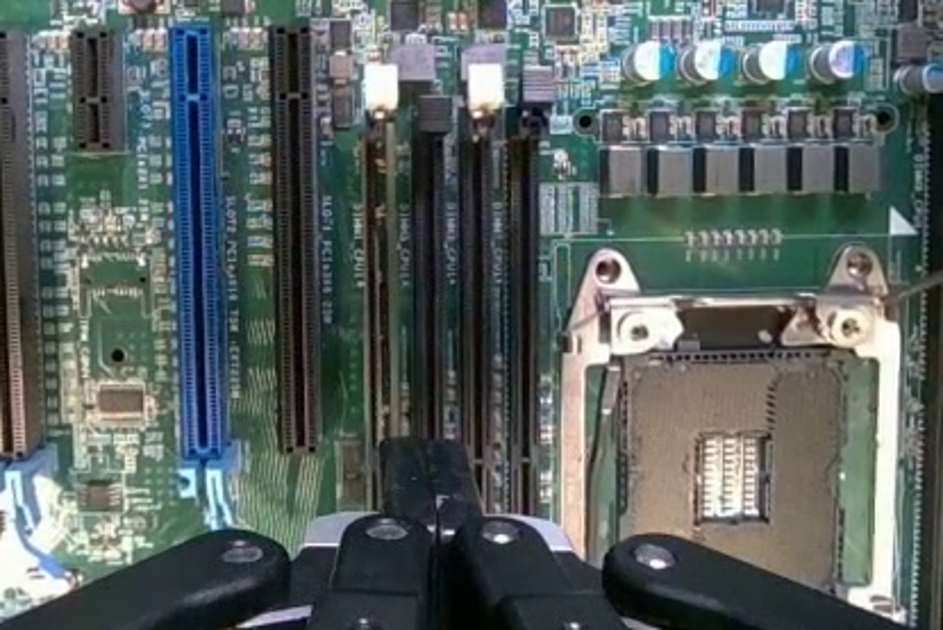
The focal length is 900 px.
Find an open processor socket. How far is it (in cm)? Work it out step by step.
Location: (732, 444)
Edges: (559, 434), (898, 431)
Size in the image = sqrt((898 - 559)^2 + (434 - 431)^2) = 339 px
True size ≈ 7.8 cm
Distance = focal length * true size / size in the image = 900 * 7.8 / 339 = 20.7 cm
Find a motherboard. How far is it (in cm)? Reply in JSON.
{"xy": [128, 321], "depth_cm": 19.6}
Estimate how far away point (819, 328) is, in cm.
19.7
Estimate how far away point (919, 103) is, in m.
0.197
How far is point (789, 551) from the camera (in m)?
0.201
